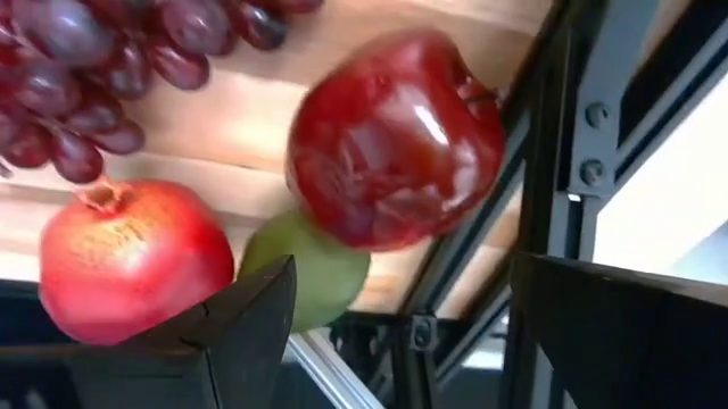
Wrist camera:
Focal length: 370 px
(1) If the green fruit at pixel column 313, row 273 and the pomegranate at pixel column 130, row 256 swapped places, which way would the green fruit at pixel column 313, row 273 have to move across the image, left or right?
A. left
B. right
Solution: A
(2) The pomegranate at pixel column 130, row 256 sits toward which compass direction, west or east, if this photo was taken with the camera level and looking south?
A. east
B. west
Solution: A
(3) In pixel coordinates where y counts downward from the top row, which of the pomegranate at pixel column 130, row 256 or the red apple at pixel column 391, row 143 has the larger y value?
A. the red apple
B. the pomegranate
Solution: B
